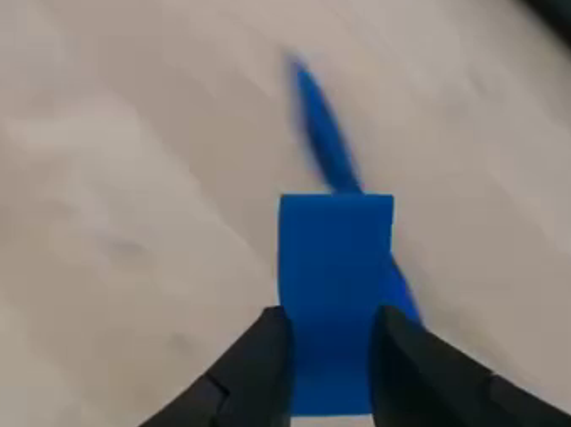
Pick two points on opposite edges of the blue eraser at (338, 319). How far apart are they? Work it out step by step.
True size ≈ 4.0 cm
Edge pixels: (338, 194), (338, 414)
Size in the image = 414 - 194 = 220 px
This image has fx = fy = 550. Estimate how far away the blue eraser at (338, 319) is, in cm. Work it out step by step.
Distance = focal length * true size / size in the image = 550 * 4.0 / 220 = 10.0 cm
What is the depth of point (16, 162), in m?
0.231
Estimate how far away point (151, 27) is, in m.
0.235
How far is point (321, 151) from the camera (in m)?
0.232
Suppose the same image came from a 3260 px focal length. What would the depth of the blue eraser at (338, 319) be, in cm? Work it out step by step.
Distance = focal length * true size / size in the image = 3260 * 4.0 / 220 = 59.3 cm
